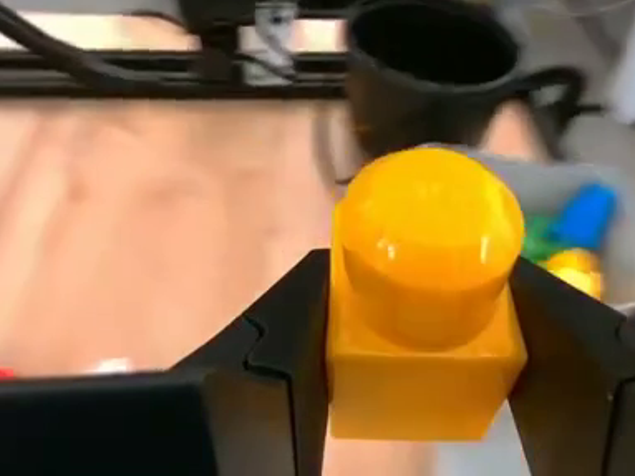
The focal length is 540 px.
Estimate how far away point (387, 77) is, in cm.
45.2
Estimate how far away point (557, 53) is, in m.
2.40
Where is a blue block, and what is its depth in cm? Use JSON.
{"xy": [584, 219], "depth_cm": 45.2}
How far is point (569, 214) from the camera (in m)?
0.46
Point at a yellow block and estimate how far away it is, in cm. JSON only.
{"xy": [425, 342], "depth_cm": 7.7}
